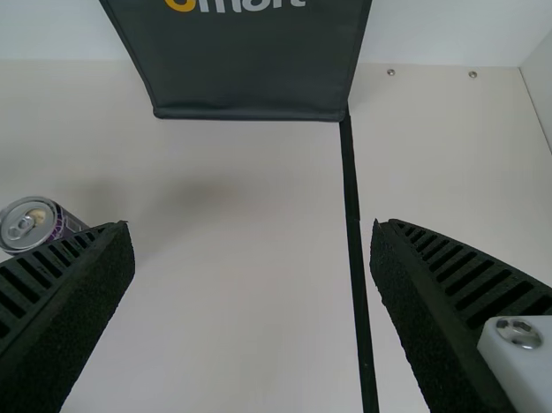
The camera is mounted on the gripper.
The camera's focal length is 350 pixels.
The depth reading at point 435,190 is 487 mm.
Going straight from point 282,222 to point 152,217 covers 174 mm.
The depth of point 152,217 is 466 mm.
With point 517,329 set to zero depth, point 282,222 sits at 402 mm.
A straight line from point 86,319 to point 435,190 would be 489 mm long.
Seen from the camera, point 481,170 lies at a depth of 502 mm.
